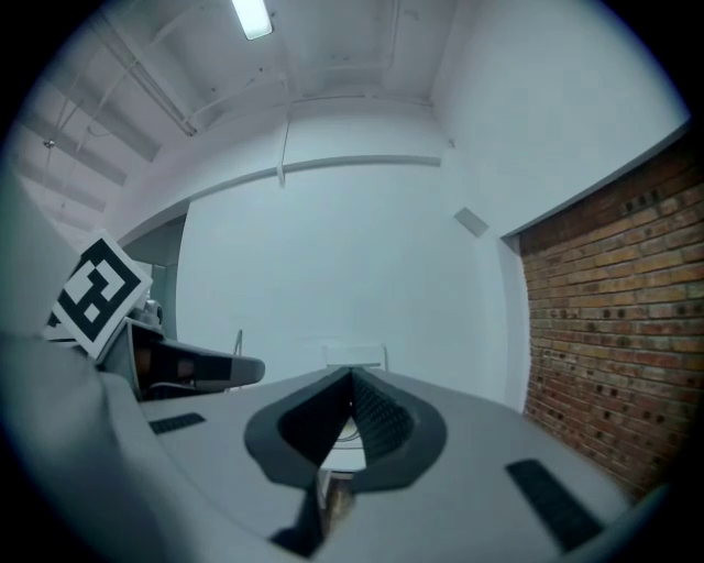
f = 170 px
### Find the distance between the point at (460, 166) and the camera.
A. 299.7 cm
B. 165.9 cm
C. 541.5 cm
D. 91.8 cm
D. 91.8 cm

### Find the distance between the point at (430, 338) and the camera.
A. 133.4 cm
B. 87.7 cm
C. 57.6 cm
B. 87.7 cm

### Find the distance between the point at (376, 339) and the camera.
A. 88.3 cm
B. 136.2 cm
A. 88.3 cm

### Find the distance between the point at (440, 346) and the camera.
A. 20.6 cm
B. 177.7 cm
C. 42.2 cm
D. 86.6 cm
D. 86.6 cm

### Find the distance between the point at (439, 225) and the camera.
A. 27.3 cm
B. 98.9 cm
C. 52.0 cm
B. 98.9 cm

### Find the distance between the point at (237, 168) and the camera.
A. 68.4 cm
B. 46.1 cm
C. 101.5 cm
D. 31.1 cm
C. 101.5 cm

